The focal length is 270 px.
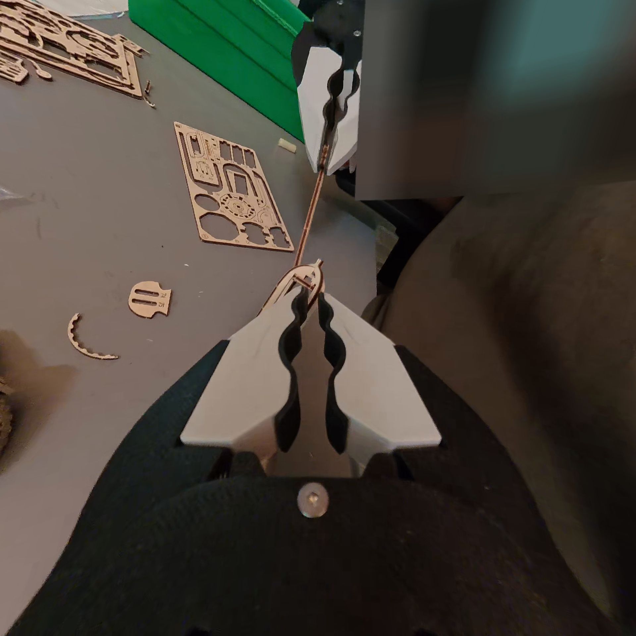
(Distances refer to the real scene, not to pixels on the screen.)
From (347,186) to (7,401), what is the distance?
0.334 m

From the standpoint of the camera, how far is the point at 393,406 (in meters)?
0.072

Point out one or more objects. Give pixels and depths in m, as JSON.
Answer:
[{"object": "table", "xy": [86, 206], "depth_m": 0.183}, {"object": "punched wooden sheet", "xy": [234, 192], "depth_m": 0.271}, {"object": "green box", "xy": [223, 51], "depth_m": 0.354}]

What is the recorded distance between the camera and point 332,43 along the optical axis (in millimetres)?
195

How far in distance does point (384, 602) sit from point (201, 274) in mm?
205

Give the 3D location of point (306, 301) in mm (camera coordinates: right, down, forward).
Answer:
(-5, -8, 125)

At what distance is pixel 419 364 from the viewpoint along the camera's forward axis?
0.087 meters

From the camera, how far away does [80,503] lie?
0.371 feet

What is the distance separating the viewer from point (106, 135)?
226mm

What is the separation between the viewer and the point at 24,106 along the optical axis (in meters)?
0.199

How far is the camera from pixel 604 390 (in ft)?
0.443

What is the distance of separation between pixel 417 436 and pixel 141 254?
0.204 metres

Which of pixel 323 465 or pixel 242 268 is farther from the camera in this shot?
pixel 242 268

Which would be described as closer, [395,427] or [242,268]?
[395,427]

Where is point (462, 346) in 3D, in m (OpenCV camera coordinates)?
(0.111, 0.022, 0.205)

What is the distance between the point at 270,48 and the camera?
1.124 ft

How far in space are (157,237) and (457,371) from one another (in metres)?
0.244

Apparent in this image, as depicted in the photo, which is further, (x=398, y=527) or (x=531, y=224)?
(x=531, y=224)
